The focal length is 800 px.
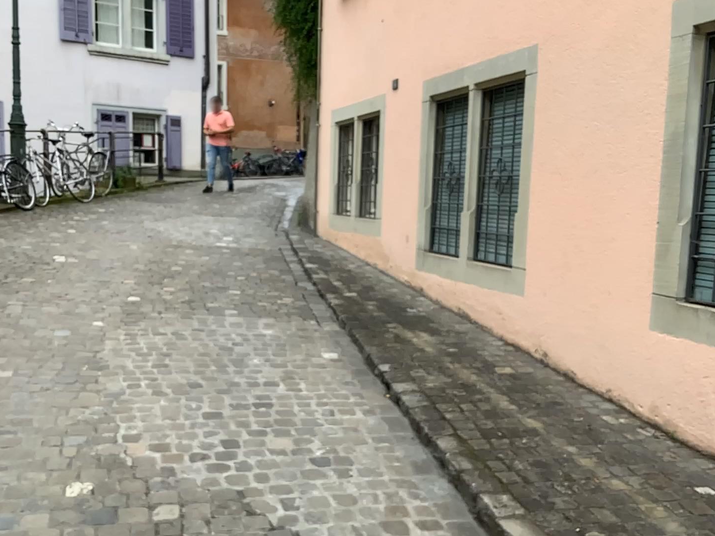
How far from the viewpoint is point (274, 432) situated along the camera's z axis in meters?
3.40

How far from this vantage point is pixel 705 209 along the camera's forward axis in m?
3.37

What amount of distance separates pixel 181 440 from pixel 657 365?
2.04 m

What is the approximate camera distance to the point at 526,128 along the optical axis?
4.52m

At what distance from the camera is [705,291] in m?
3.31

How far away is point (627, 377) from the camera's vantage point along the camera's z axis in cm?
367

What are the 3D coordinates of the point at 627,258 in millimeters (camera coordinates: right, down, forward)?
(1216, -44, 3681)

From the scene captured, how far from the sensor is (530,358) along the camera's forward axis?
4.52m

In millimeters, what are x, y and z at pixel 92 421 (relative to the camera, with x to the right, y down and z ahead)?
(-1127, 653, 3334)

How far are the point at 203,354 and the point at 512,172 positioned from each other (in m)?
2.09

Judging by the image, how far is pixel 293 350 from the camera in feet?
15.2

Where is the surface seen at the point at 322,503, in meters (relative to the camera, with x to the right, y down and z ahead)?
(-0.12, 0.84, 2.84)

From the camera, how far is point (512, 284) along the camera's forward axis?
4734 mm

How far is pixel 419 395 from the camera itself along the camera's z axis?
388 centimetres

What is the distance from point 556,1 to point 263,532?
3.08m

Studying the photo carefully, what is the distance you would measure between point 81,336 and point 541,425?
2.62m

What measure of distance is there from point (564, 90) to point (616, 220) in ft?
2.66
